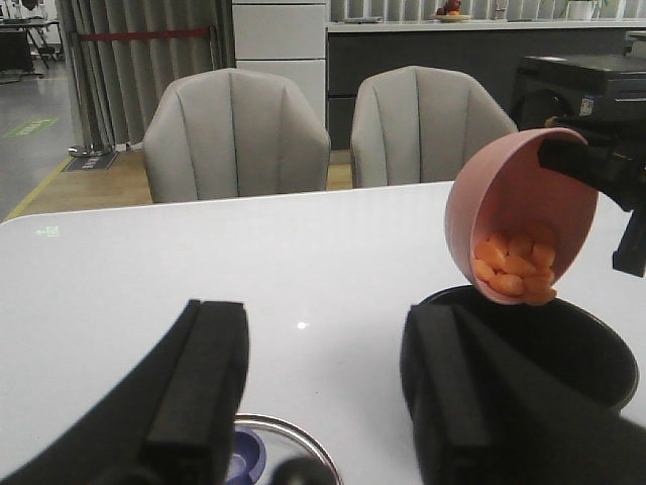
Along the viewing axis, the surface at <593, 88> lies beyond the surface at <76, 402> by fifty-six inches.
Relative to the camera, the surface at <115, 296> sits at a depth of twenty-four inches.
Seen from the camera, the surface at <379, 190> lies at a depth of thirty-eight inches.
